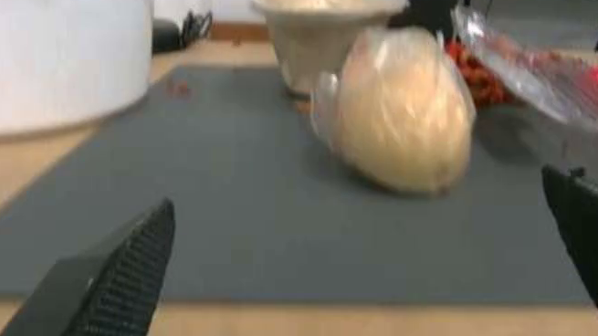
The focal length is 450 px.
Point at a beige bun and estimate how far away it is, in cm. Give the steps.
Location: (405, 110)
Edge pixels: (338, 106), (473, 114)
Apparent size = √((473 - 338)² + (114 - 106)²) = 135 px
True size ≈ 7.5 cm
Distance = focal length × true size / apparent size = 450 × 7.5 / 135 = 25.0 cm
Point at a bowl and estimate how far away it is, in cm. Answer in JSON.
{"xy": [314, 25], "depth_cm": 36.3}
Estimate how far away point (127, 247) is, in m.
0.094
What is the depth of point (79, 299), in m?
0.080
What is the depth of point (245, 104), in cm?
39.4
